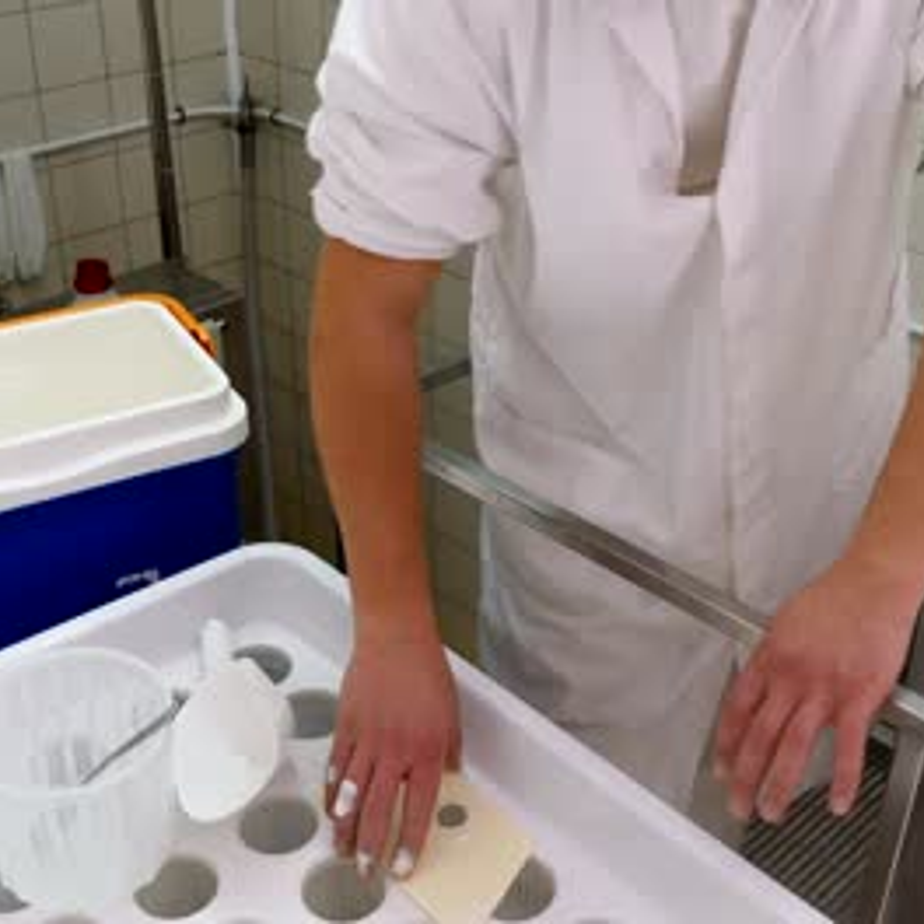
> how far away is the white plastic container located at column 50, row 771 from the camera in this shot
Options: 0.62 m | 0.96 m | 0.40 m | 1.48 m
1.48 m
